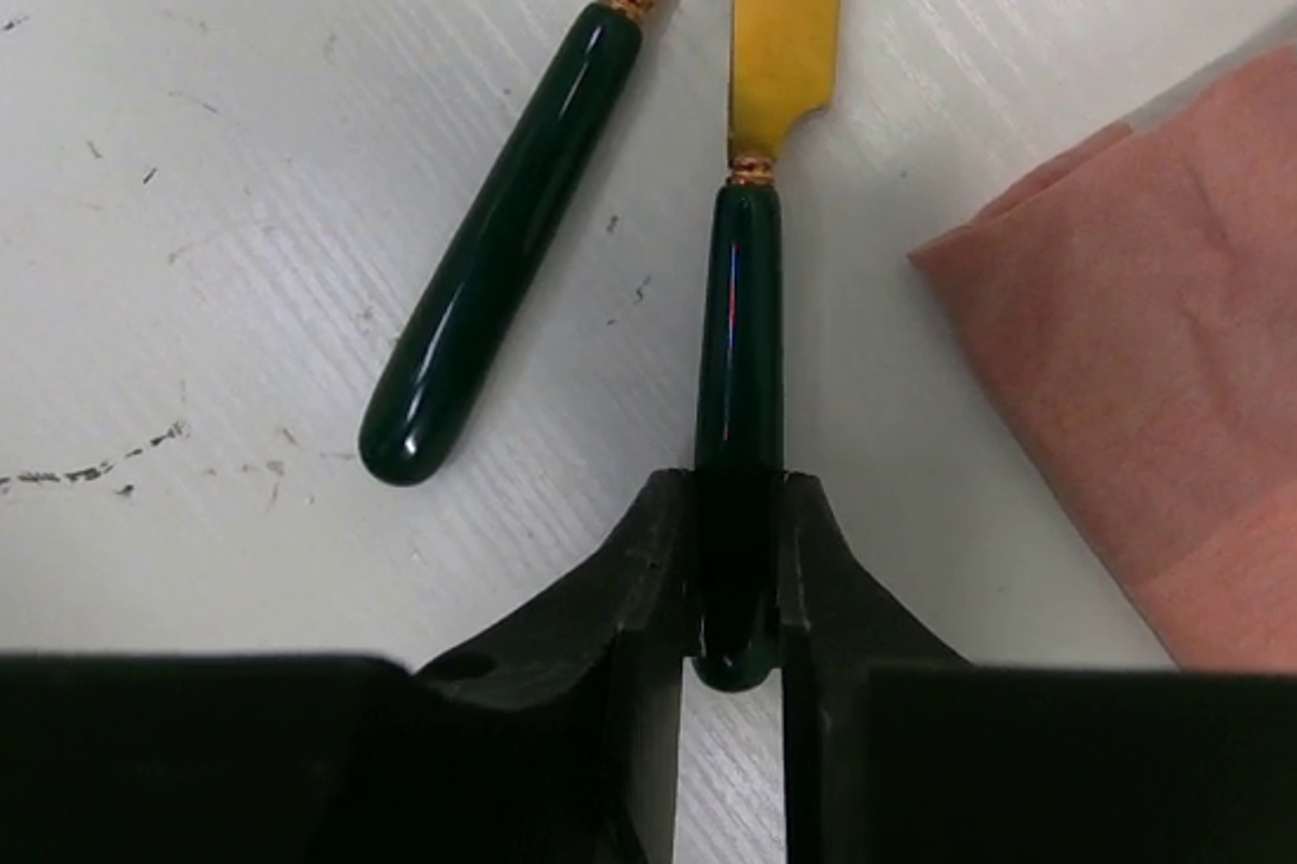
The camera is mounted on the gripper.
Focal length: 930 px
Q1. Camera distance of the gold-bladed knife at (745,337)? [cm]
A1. 14.0 centimetres.

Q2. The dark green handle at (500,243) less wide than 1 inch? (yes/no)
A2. Yes.

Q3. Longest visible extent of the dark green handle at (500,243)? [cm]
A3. 8.3 centimetres.

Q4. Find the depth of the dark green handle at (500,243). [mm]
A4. 143 millimetres.

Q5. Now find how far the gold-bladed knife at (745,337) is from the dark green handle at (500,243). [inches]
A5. 1.6 inches.

